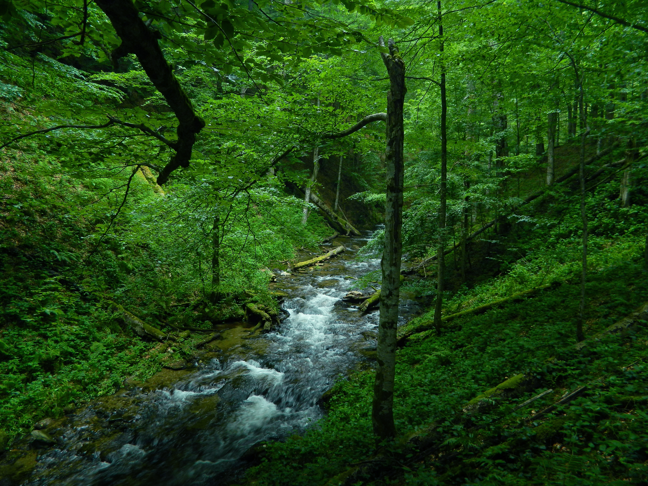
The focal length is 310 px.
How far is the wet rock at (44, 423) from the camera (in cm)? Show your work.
Opposite edges: (34, 428), (52, 419)
Real span ~ 38.7 cm
Apparent span = sqrt((52 - 34)**2 + (428 - 419)**2) = 20 px
Distance = focal length * real span / apparent span = 310 * 38.7 / 20 = 599.9 cm
